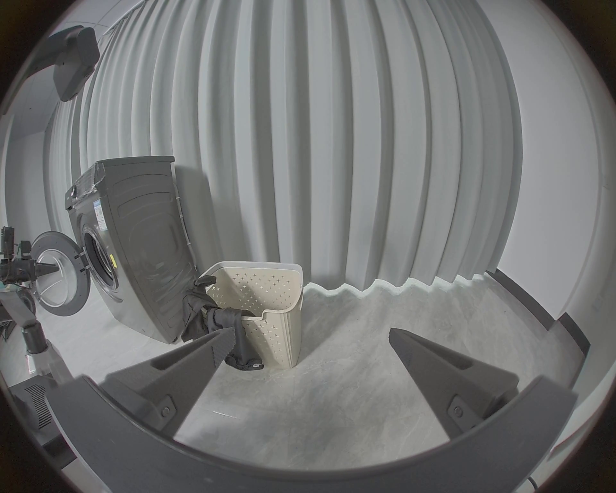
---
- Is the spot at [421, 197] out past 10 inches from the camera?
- yes
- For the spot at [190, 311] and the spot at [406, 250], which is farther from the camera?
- the spot at [406, 250]
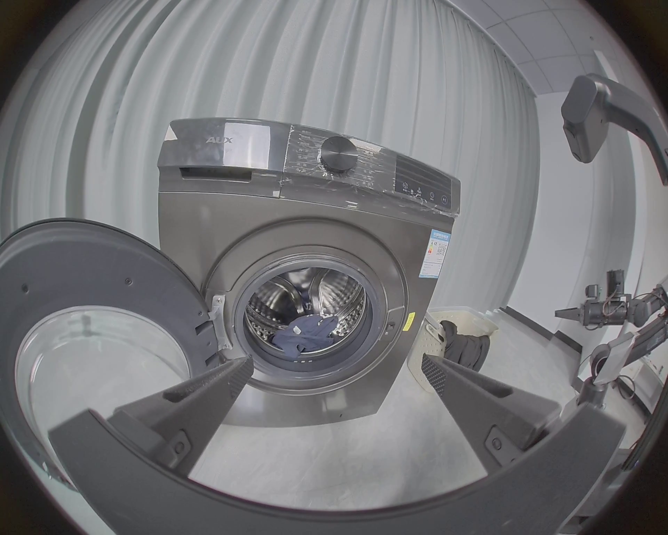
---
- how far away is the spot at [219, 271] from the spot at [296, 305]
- 16.0 inches
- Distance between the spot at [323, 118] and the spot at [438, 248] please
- 29.0 inches
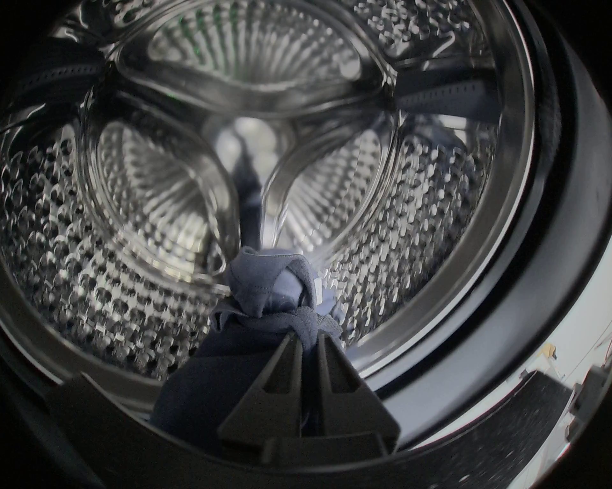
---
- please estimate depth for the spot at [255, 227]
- 9.2 inches
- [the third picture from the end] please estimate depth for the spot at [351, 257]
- 38.0 inches
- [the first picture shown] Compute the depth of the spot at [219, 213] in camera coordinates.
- 33.1 inches
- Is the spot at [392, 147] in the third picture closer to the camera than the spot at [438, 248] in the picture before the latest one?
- yes
